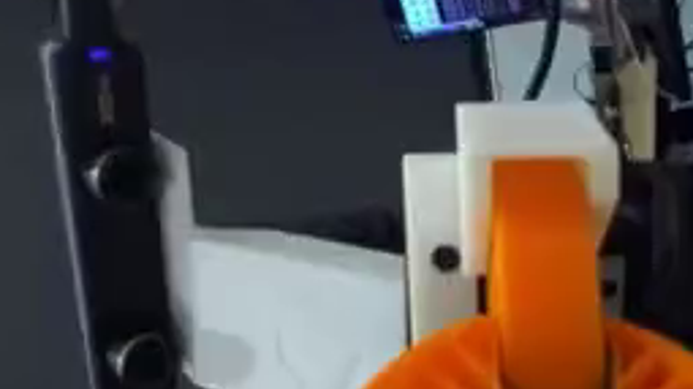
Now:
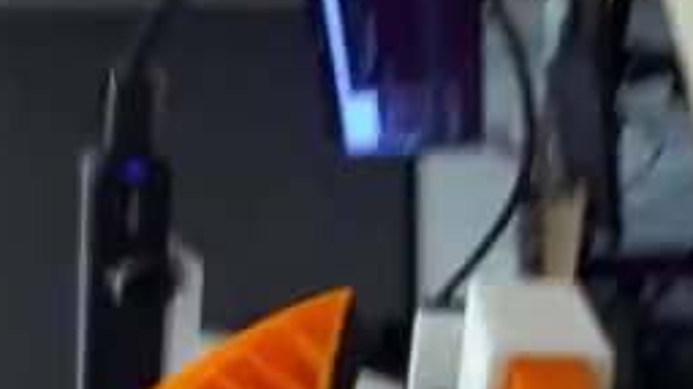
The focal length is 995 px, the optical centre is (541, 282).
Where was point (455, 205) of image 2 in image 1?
[524, 80]
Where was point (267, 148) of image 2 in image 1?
[329, 45]
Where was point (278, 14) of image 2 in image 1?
out of view
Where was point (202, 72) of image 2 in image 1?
out of view
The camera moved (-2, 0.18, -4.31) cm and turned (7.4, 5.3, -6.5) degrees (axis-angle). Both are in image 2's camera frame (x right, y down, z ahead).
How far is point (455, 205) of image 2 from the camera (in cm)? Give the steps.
Match in image 1: (524, 80)
Lens distortion: small
Without the rotation = (524, 80) rotated by (-7.4, -5.3, 6.5) degrees = (448, 204)
Shift in x = 448 - 455 = -7 px, too small to triangulate
Depth by eye ~ 316.8 cm
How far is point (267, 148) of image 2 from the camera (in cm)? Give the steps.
Match in image 1: (329, 45)
Lens distortion: small
Without the rotation = (329, 45) rotated by (-7.4, -5.3, 6.5) degrees = (258, 146)
Shift in x = 258 - 267 = -9 px, too small to triangulate
Depth by eye ~ 307.0 cm
